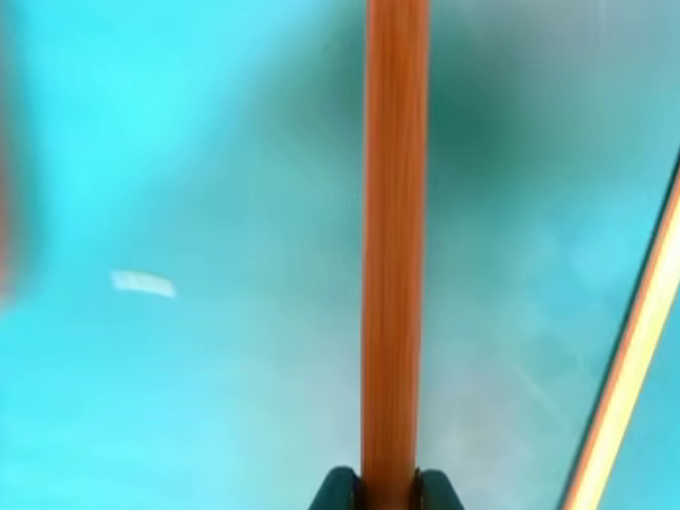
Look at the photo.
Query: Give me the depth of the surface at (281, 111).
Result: 14.5 centimetres
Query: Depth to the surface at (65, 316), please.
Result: 17.0 centimetres
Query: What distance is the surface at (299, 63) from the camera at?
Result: 14.2 centimetres
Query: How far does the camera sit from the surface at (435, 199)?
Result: 14.5 centimetres
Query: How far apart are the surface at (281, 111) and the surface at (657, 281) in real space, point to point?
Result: 9.4 centimetres
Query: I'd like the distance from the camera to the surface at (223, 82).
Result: 14.6 centimetres
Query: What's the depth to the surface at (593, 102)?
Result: 13.3 centimetres
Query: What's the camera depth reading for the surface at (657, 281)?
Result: 13.9 centimetres
